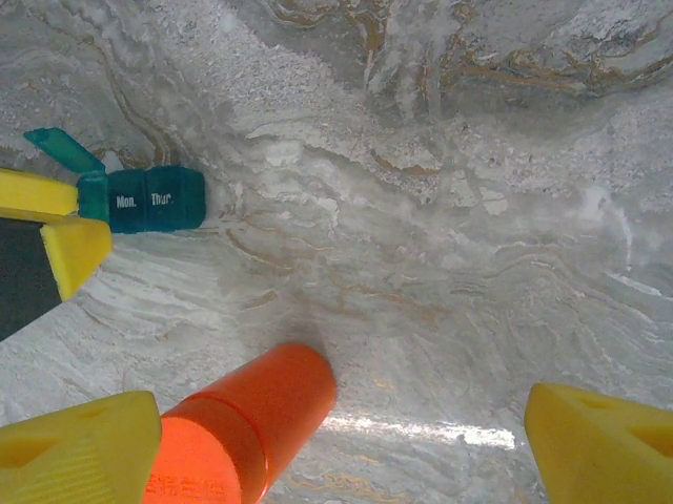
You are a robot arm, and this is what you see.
Is it the spot at pixel (104, 263) or the spot at pixel (150, 412) that's closer to the camera? Reply in plain English. Answer: Of the spot at pixel (104, 263) and the spot at pixel (150, 412), the camera is closer to the spot at pixel (150, 412).
Could you estimate how far the spot at pixel (426, 399) is from the camera? Round it. Reply in plain English. Answer: The spot at pixel (426, 399) is at a depth of 9 in.
Estimate, in the real 3D scene, the distance from the spot at pixel (186, 129) to the spot at pixel (150, 412). Round it. Reply in plain English. Answer: The distance separating the spot at pixel (186, 129) and the spot at pixel (150, 412) is roughly 9 in.
Looking at this photo, is the spot at pixel (186, 129) or the spot at pixel (450, 110) farther from where the picture was taken? Reply in plain English. Answer: Between the spot at pixel (186, 129) and the spot at pixel (450, 110), the object deeper in the scene is the spot at pixel (186, 129).
I need to know if the spot at pixel (368, 69) is closer than 20 in to the camera. Answer: yes
